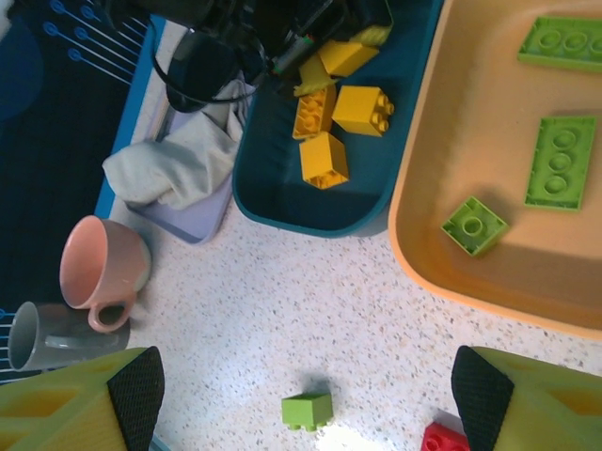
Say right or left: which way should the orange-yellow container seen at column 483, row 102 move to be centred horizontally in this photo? Left.
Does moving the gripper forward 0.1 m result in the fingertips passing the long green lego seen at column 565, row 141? Nope.
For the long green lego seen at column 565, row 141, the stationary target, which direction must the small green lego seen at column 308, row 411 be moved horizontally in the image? Right.
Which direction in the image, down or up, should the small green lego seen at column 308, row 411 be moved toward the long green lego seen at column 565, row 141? Up.
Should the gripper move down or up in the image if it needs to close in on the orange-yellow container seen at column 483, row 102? Up.
